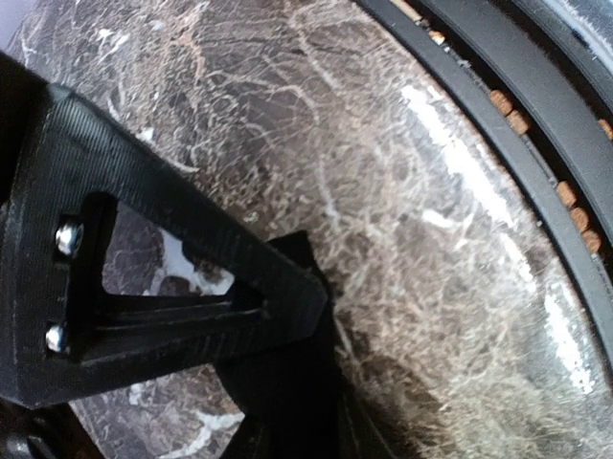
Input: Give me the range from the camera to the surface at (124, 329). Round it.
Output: I'd say 7 centimetres.
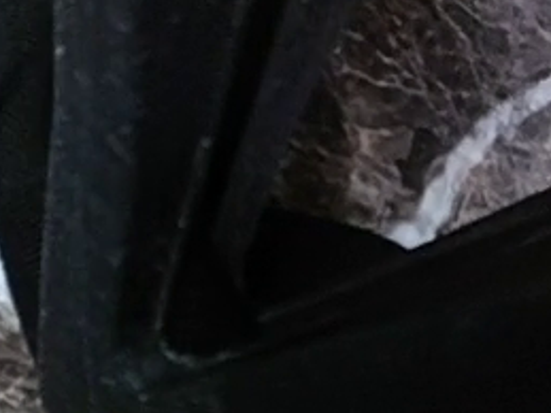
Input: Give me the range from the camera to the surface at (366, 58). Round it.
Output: I'd say 10 centimetres.
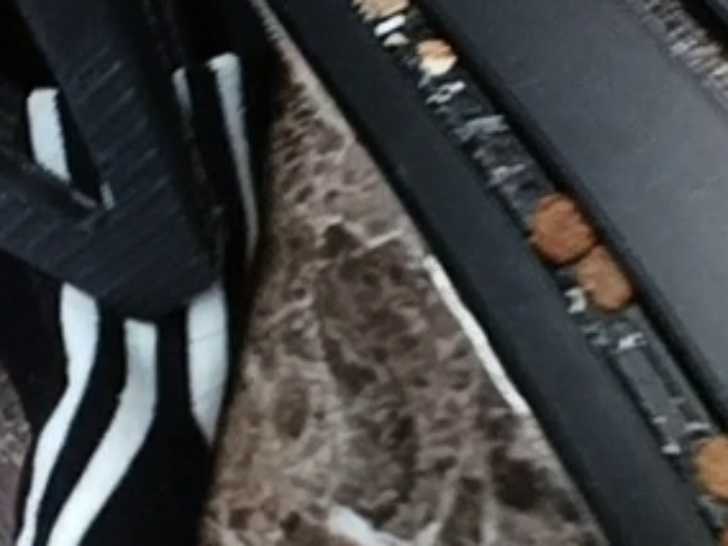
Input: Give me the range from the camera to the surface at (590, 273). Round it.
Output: I'd say 10 centimetres.
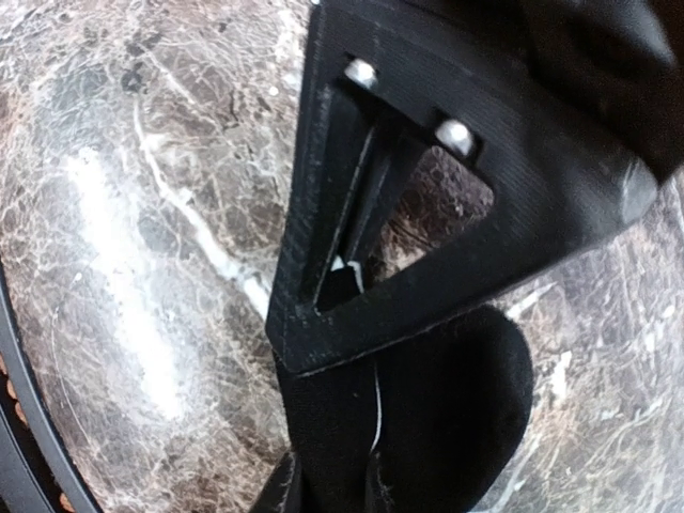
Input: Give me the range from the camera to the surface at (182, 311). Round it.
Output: I'd say 9 centimetres.
